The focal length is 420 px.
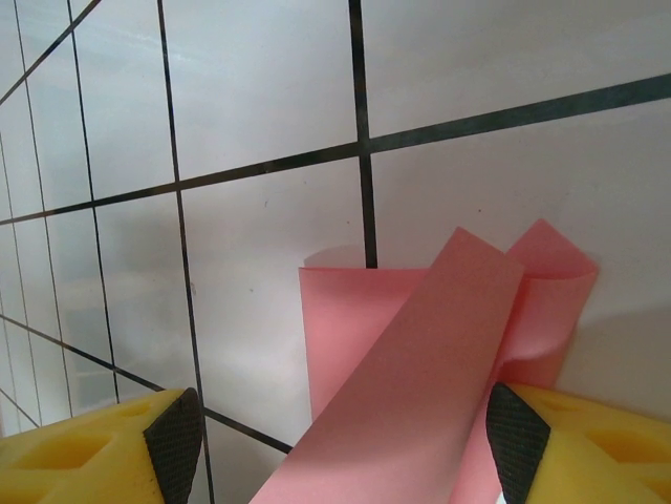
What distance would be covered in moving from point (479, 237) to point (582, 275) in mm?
22

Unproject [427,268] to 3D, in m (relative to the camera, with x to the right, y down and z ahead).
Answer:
(0.023, 0.003, 0.103)

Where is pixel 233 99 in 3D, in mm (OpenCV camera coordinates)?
(-36, -55, 146)

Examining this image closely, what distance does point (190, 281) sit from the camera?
179 mm

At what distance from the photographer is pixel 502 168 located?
0.291 feet

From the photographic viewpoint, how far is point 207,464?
18.9cm

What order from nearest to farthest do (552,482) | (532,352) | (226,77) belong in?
(552,482), (532,352), (226,77)

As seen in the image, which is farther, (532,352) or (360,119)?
(360,119)

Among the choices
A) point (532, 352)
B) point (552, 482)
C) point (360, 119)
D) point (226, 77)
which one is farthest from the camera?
point (226, 77)

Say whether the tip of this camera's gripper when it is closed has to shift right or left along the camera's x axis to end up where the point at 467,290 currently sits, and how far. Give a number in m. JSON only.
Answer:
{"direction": "right", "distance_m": 0.027}

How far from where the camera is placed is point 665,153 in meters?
0.071

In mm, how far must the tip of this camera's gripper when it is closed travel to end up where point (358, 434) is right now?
11

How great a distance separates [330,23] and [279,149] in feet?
0.130

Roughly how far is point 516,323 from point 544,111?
0.145 ft

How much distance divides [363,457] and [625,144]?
0.286 feet

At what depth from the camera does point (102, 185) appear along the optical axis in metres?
0.230

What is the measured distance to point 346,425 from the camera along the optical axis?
0.326 feet

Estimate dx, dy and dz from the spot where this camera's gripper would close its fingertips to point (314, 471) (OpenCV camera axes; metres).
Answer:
(-0.007, 0.020, 0.010)

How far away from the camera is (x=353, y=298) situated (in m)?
0.120

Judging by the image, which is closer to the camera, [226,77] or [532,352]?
[532,352]

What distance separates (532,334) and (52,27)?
0.312 m

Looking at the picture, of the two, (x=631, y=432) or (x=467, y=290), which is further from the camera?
(x=467, y=290)

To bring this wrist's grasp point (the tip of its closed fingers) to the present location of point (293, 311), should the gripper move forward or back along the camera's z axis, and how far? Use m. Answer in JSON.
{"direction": "forward", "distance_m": 0.045}

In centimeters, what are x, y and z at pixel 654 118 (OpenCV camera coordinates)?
(5.5, -2.4, 7.1)

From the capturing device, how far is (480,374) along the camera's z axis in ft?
0.308

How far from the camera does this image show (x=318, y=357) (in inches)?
5.21

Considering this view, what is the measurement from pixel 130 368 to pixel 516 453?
0.218 m
